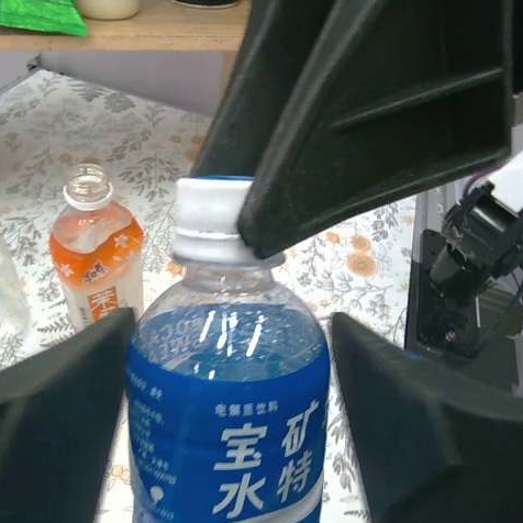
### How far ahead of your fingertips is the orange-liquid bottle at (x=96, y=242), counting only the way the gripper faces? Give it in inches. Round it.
5 inches.

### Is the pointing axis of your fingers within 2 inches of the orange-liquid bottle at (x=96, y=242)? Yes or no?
No.

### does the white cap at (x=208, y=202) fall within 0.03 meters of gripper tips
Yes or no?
No.

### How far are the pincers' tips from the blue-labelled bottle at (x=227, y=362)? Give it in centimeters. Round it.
4 centimeters.

